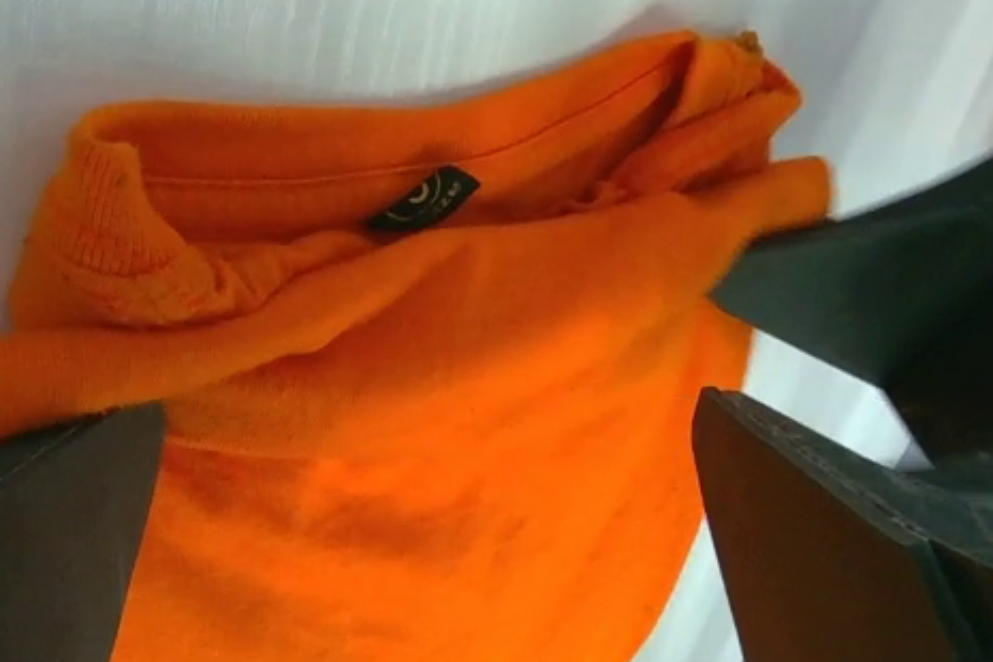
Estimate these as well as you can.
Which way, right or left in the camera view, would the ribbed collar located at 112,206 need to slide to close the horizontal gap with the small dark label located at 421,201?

right

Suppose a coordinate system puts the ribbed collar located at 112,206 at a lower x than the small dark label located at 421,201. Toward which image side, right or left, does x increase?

right

